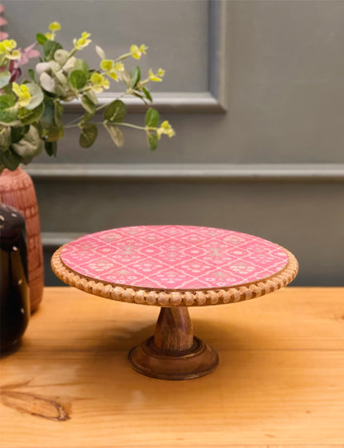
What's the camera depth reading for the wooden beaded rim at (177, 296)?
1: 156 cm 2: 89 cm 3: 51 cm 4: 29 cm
2
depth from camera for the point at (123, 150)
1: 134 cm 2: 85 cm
1
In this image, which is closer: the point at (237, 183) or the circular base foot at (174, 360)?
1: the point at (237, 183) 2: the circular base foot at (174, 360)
2
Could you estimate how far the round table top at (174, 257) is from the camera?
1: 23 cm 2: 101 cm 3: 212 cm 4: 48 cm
2
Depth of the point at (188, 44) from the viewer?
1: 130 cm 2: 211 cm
1
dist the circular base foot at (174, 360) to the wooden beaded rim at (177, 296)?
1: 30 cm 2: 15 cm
2
